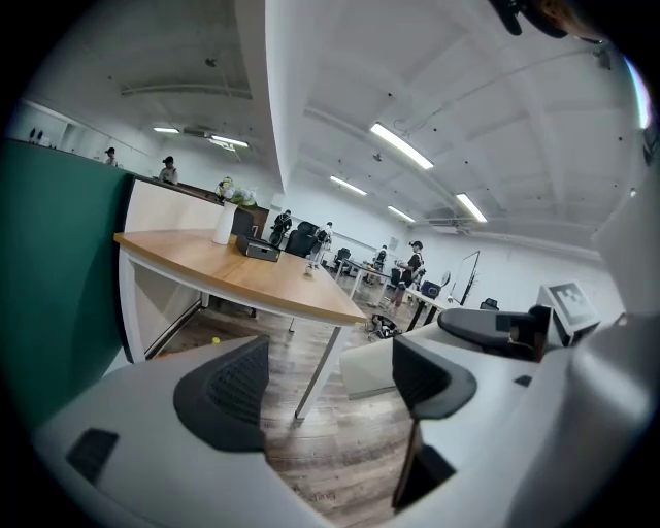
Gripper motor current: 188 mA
What distance separates the point at (360, 198) from the camera? [cm] 581
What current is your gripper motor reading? 188 mA
If I'm looking through this camera, how far away is the spot @ (258, 248)? [cm] 79
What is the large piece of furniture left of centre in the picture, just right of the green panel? It is a table with a light wooden top and white legs.
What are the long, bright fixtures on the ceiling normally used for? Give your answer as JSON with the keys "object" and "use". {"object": "ceiling light", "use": "lighting the room"}
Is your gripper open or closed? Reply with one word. Open
